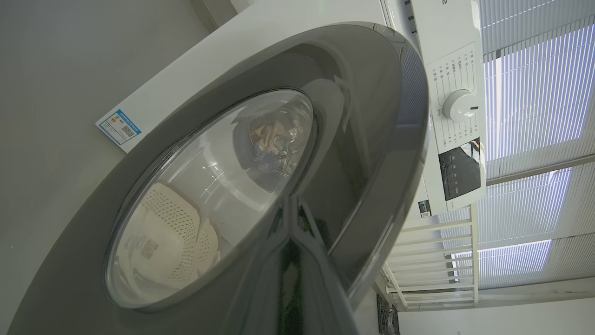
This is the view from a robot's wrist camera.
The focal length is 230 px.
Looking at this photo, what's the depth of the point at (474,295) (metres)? It's about 1.710 m away.
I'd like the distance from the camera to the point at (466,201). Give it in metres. I'd say 0.503 m.
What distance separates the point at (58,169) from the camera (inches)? Estimated at 18.3 in.
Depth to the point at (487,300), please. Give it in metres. Close to 1.653 m.
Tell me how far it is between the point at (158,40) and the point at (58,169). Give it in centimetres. Roughly 53.3 cm in a straight line.
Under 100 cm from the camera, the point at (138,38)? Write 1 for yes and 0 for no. 1
